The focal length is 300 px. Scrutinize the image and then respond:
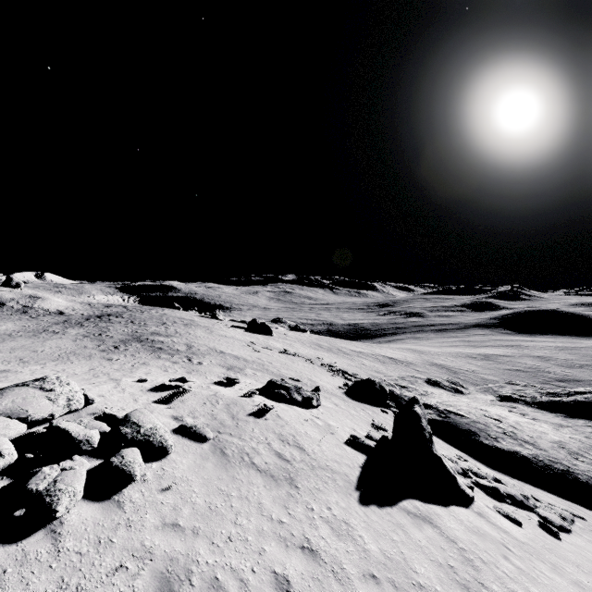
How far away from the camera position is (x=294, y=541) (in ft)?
21.5

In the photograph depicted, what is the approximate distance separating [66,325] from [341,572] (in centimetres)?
4681

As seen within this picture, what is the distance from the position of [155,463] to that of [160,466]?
16 centimetres

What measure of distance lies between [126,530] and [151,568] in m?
0.95

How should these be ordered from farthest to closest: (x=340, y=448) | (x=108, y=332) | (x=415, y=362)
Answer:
(x=415, y=362) > (x=108, y=332) > (x=340, y=448)

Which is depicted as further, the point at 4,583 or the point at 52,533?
the point at 52,533

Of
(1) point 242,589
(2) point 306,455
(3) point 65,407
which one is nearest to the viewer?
(1) point 242,589

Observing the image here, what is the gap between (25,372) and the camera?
15.6 meters

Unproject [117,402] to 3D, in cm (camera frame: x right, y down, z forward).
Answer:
(-624, 372, 1032)

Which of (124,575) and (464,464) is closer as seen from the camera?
(124,575)

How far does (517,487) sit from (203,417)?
15.3 m

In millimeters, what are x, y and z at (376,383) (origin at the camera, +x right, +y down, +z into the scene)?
(7083, 7738, 26203)

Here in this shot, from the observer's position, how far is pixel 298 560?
20.1 feet

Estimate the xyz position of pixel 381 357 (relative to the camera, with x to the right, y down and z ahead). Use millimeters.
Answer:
(16323, 11735, 56469)

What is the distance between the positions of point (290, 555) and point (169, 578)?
7.94 feet

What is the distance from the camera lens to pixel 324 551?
21.4 feet

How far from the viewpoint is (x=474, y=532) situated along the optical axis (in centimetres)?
905

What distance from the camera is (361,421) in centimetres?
1748

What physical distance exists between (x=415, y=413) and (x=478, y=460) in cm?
1113

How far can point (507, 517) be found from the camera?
1097 centimetres

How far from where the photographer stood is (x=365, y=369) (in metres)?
43.7

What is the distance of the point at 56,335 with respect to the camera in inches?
1244

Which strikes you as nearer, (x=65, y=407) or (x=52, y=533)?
(x=52, y=533)
